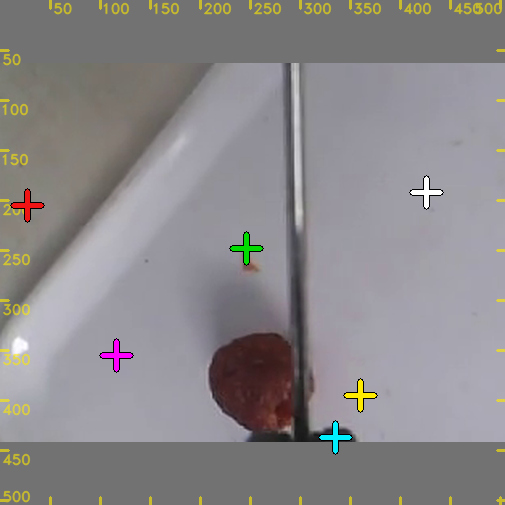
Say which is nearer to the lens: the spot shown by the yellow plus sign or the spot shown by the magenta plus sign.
the spot shown by the yellow plus sign
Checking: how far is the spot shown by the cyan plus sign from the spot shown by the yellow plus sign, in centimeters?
10.2 cm
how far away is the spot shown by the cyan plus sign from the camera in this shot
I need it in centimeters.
11.2 cm
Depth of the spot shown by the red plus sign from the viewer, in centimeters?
30.3 cm
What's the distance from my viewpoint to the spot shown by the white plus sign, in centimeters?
21.3 cm
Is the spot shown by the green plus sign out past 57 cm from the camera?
no
